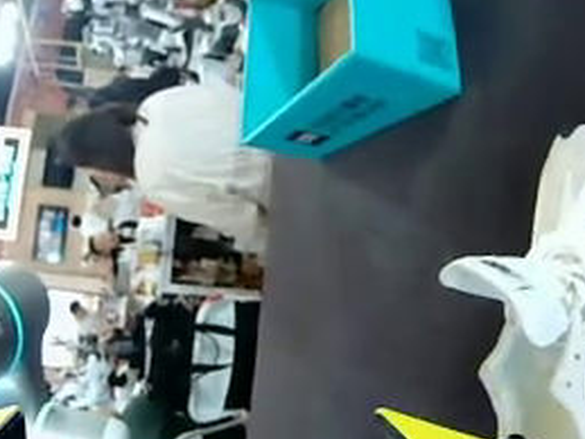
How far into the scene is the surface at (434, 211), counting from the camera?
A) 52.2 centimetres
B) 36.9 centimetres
A
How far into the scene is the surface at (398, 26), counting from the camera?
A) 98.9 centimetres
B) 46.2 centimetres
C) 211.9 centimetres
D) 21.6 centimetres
B
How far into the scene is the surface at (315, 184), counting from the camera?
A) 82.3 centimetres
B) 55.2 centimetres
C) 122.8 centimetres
A
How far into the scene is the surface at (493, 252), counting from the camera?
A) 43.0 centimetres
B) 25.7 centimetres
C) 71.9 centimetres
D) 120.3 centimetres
A
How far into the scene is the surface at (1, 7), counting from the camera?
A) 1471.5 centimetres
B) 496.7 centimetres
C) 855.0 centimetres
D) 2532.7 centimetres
B
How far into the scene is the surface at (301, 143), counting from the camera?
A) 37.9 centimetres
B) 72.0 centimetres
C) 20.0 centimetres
B
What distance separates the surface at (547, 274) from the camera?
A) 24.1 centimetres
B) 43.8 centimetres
A
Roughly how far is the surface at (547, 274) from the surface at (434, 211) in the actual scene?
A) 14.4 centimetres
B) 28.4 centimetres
B
